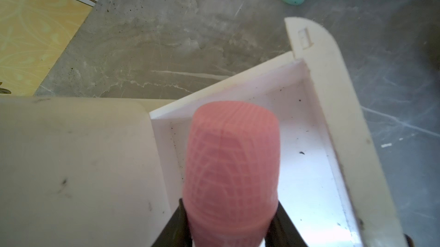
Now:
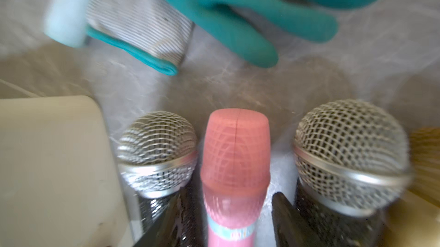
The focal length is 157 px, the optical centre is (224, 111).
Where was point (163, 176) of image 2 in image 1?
moved
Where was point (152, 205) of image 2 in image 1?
moved
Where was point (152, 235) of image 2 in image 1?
on the gripper
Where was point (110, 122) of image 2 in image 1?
hidden
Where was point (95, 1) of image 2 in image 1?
out of view
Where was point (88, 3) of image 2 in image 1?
out of view
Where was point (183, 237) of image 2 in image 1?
moved
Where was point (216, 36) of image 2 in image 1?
out of view
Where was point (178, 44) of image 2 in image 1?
out of view
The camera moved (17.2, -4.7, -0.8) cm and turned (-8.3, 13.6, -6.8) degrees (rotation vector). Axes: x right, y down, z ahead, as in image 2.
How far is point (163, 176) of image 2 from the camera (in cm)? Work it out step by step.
In image 1: it moved, so can't triangulate
Estimated depth ≈ 9.1 cm
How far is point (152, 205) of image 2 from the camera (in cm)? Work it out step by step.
In image 1: it moved, so can't triangulate
Estimated depth ≈ 9.8 cm
